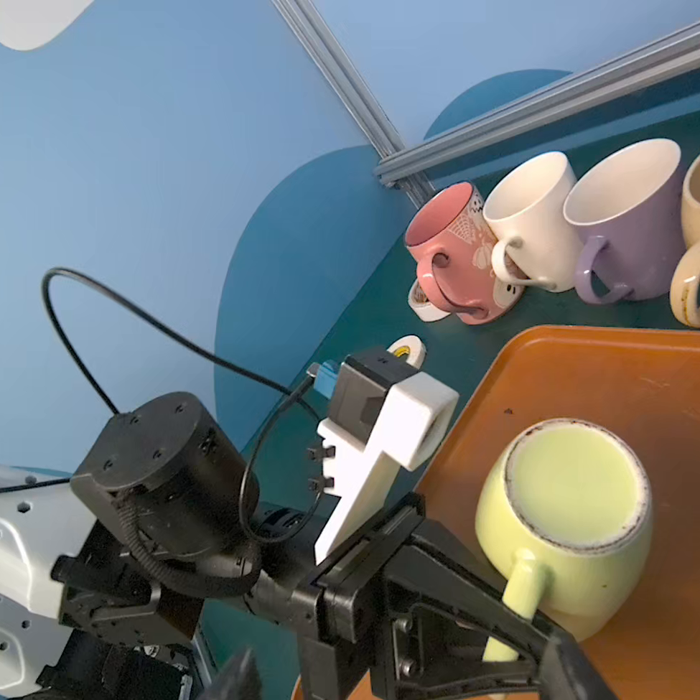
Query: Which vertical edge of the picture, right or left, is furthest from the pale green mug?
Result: left
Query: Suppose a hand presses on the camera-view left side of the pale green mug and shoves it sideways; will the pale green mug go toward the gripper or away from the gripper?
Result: away from the gripper
